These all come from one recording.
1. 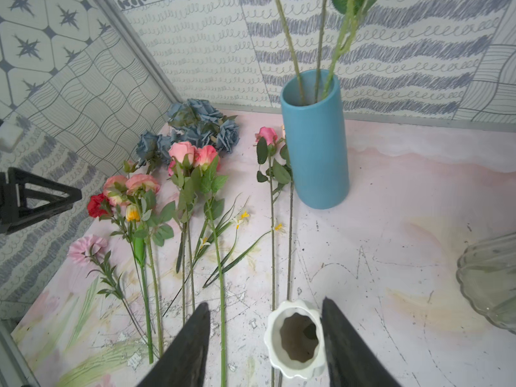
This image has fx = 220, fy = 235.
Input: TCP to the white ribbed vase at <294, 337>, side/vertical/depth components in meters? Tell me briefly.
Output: 0.027 metres right, 0.104 metres down and 0.052 metres forward.
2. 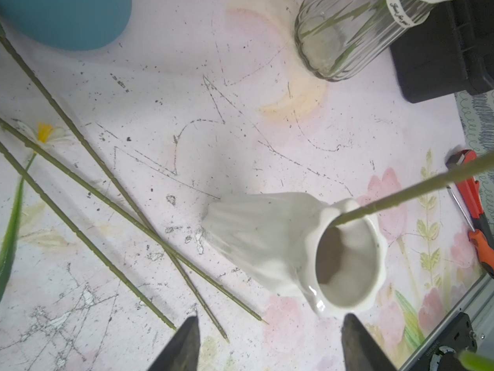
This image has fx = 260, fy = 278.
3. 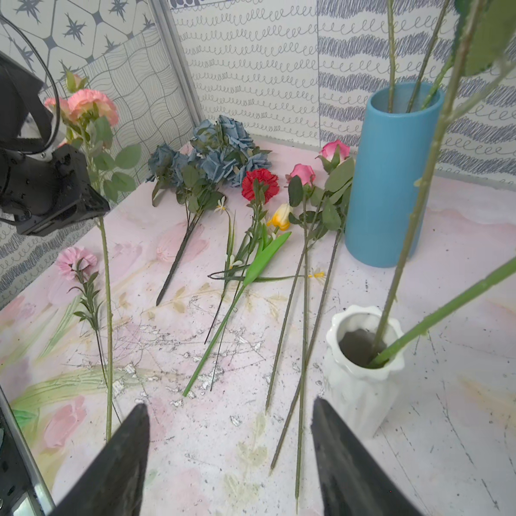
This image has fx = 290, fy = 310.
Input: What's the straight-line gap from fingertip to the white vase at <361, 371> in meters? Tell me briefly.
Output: The fingertips are 0.128 metres from the white vase at <361, 371>.
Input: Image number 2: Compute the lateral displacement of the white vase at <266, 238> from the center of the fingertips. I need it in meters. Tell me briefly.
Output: Maybe 0.002 metres left.
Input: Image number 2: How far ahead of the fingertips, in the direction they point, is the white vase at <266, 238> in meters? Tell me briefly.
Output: 0.048 metres forward.
